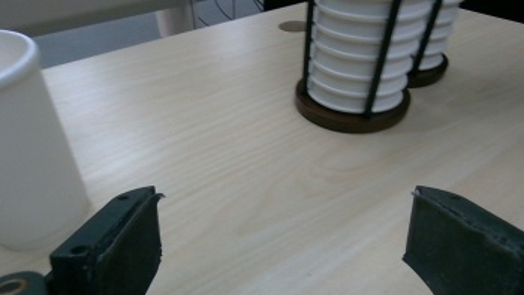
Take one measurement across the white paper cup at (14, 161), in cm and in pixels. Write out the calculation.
Actual size: about 12.4 cm
Endpoints: (14, 33), (14, 249)
Size in the image = 249 - 33 = 216 px
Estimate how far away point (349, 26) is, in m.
0.230
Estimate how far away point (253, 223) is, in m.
0.209
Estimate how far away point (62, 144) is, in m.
0.189
